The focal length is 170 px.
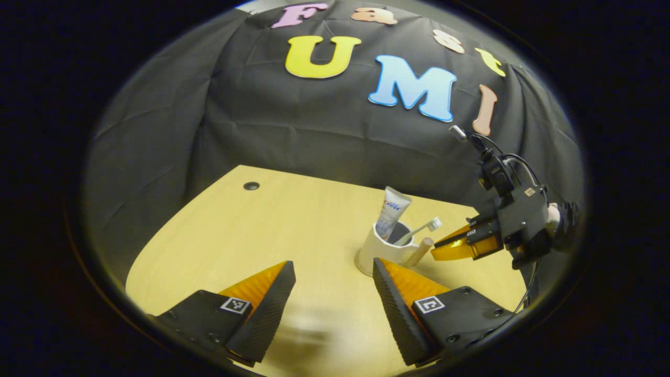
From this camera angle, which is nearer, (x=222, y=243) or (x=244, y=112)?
(x=222, y=243)

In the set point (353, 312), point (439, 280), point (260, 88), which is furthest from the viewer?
point (260, 88)

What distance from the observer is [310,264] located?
0.979 feet

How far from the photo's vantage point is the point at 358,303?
228mm

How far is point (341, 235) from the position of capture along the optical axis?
0.39 m

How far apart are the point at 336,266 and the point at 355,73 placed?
0.86m

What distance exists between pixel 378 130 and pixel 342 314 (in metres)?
0.77

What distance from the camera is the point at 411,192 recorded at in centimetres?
79.6

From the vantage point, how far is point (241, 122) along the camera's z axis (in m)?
0.71

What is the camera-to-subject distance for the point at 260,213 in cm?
40.5

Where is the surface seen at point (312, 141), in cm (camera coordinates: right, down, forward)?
(-10.8, -26.6, 75.2)

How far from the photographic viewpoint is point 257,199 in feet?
1.49

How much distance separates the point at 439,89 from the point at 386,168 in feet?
1.81

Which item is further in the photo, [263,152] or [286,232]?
[263,152]

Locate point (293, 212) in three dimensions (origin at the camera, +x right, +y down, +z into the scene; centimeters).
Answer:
(-11.3, 6.7, 43.5)

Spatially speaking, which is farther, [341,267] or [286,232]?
[286,232]

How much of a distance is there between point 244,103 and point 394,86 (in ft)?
2.51

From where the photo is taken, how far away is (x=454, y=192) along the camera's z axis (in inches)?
29.99

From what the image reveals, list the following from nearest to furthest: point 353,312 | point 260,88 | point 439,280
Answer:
point 353,312, point 439,280, point 260,88

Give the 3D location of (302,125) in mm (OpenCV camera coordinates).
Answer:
(-156, -352, 725)

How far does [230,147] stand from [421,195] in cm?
109.3

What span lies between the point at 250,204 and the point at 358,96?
679 mm

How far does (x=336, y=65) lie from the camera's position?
582 mm
